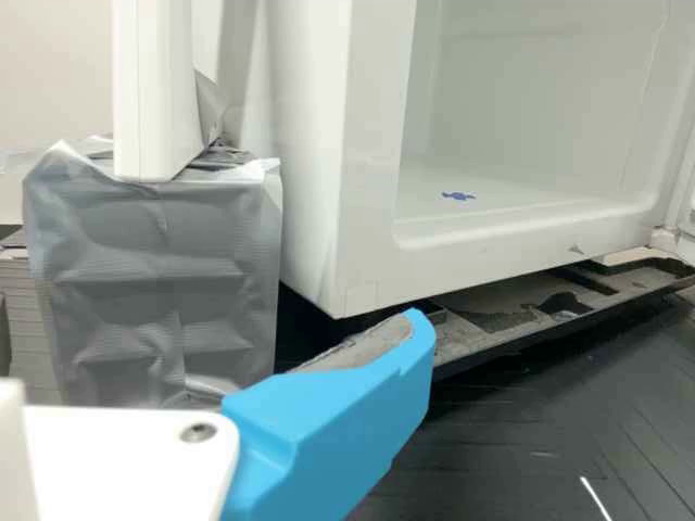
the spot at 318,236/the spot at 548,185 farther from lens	The spot at 548,185
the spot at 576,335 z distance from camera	28.7 centimetres
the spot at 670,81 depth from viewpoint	29.7 centimetres
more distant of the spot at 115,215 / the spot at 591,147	The spot at 591,147
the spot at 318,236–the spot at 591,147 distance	23.7 centimetres
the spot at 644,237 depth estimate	32.0 centimetres
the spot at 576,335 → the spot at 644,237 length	9.2 centimetres
